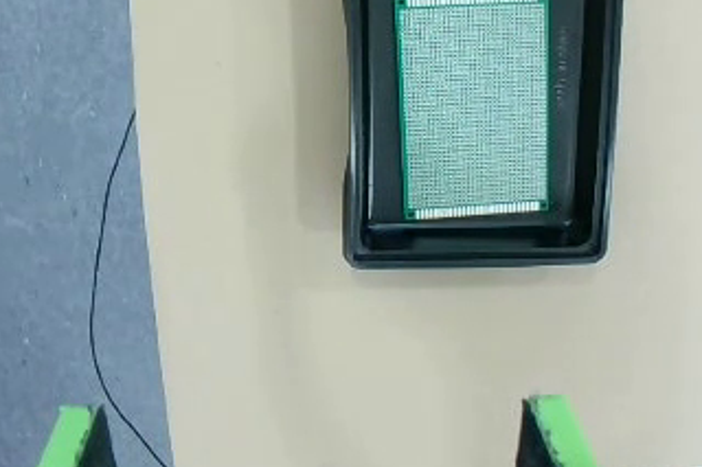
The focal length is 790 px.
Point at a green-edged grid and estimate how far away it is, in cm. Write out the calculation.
Pixel: (474, 47)
Opposite edges: (399, 108), (548, 101)
Apparent span = sqrt((548 - 399)^2 + (108 - 101)^2) = 149 px
Physical span ≈ 8.0 cm
Distance = focal length * physical span / apparent span = 790 * 8.0 / 149 = 42.4 cm
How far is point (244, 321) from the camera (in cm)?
44.3
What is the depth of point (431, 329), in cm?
44.3
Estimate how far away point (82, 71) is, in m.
1.260
